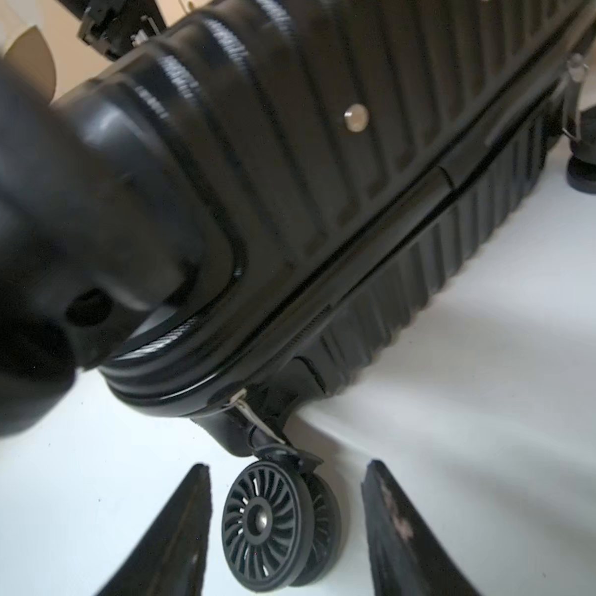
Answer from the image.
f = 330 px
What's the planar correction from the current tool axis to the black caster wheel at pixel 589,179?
23.3 cm to the right; 4.9 cm up
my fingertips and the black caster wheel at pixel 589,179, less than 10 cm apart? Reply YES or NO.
NO
